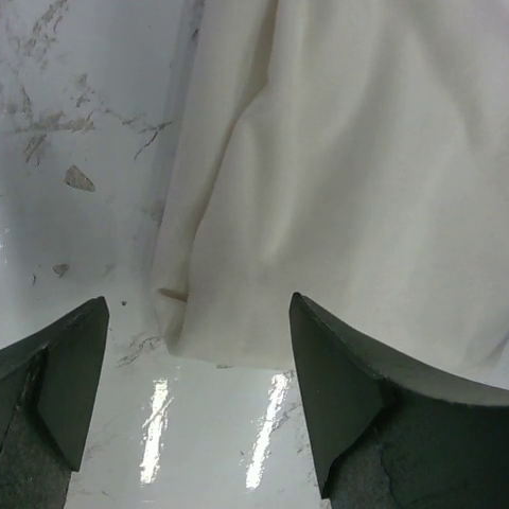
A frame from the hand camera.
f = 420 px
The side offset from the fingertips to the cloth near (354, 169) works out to 6.4 centimetres right.
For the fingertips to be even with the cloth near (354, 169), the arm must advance 5.4 centimetres.
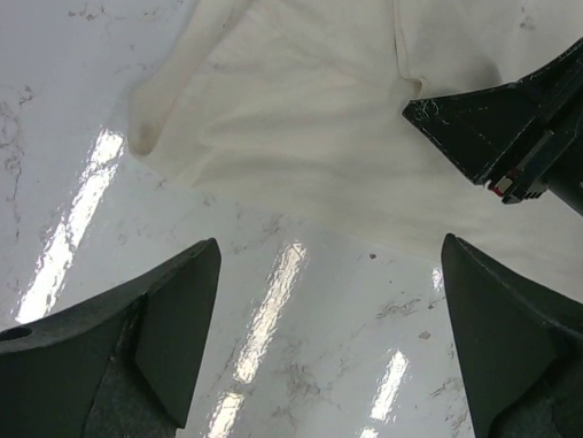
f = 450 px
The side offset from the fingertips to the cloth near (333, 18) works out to 0.2 centimetres right.
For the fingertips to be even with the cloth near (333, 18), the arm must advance 21.8 centimetres.
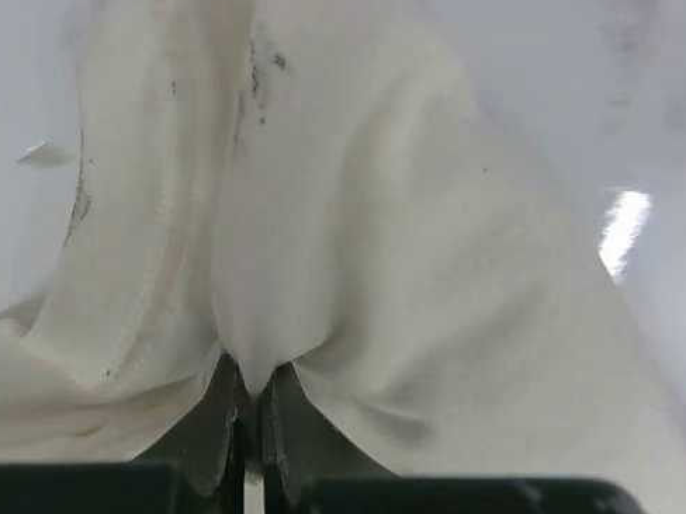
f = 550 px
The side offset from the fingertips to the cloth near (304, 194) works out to 1.1 centimetres right.
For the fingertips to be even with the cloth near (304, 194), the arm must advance 1.7 centimetres.
